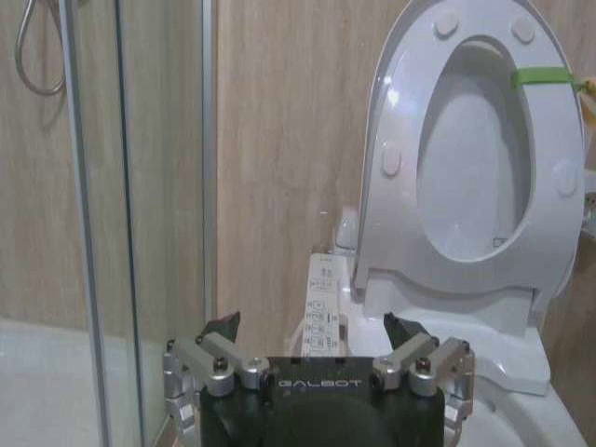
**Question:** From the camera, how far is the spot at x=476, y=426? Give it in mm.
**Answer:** Its depth is about 616mm.

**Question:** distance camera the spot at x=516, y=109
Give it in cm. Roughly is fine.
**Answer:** About 57cm.

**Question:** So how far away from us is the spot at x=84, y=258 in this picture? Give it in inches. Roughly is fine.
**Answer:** It's roughly 20in from the lens.

